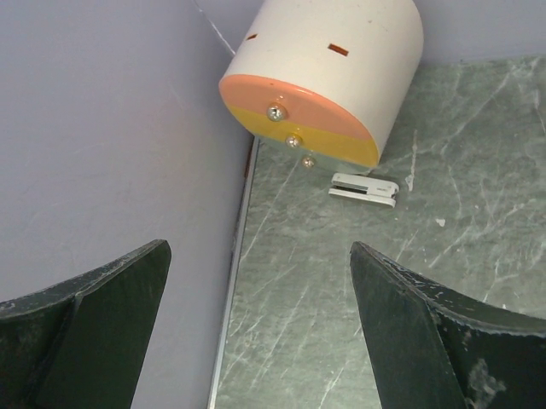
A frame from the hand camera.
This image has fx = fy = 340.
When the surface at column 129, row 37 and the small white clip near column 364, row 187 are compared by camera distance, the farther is the small white clip near column 364, row 187.
